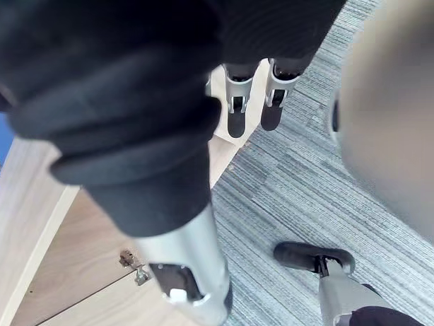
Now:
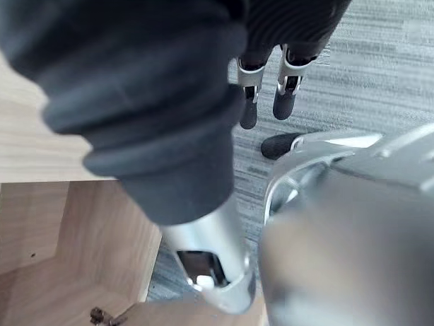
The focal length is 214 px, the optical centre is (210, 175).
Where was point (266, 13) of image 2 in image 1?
on the gripper
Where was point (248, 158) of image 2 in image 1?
[317, 151]
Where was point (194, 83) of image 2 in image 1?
on the gripper
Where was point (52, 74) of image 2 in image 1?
on the gripper
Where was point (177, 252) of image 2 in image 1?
on the gripper
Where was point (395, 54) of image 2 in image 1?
out of view
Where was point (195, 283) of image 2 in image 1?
on the gripper
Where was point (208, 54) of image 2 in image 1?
on the gripper
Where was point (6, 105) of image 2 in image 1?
hidden
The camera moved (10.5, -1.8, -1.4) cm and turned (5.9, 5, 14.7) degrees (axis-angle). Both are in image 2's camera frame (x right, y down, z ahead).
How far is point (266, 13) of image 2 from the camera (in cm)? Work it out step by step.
Same point in image 1: it moves with the camera, so can't triangulate
Estimated depth ≈ 6.5 cm
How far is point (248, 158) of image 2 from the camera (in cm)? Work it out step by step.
Same point in image 1: (317, 151)
Lens distortion: small
Without the rotation = (317, 151) rotated by (-5.9, -5, -14.7) degrees = (287, 151)
Parallax in x = 287 - 248 = 39 px
Pixels from centre = 287 - 210 = 77 px
Depth = (focal length * move right - pixels from centre * move ahead) / parallax = (214 * 10.5 - 77 * (-1.4)) / 39 = (2247 - (-107.8)) / 39 = 2354.8 / 39 = 60.4 cm
